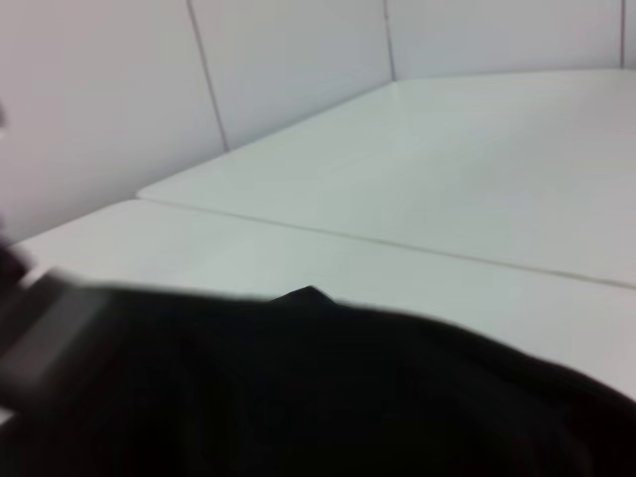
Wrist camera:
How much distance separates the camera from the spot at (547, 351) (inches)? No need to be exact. Somewhere near 13 in.
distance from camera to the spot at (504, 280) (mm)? The camera is 400 mm from the spot at (504, 280).
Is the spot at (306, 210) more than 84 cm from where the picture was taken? No
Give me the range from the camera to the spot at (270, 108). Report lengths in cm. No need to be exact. 95 cm or so.
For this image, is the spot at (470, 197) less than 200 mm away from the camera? No
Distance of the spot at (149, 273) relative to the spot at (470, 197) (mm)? Close to 295 mm.
